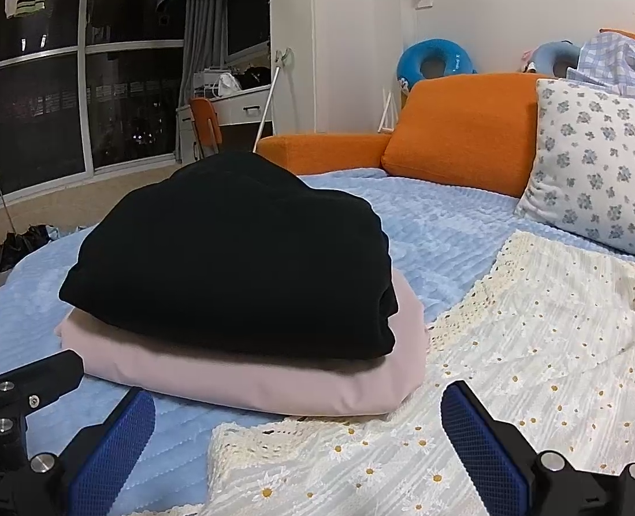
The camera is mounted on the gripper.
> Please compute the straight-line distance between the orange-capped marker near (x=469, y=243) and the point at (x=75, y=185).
No orange-capped marker in this image.
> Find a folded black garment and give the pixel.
(x=236, y=259)
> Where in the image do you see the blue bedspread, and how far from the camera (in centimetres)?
(x=438, y=236), 58.0 centimetres
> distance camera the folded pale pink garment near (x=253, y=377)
Roughly 22.8 centimetres.
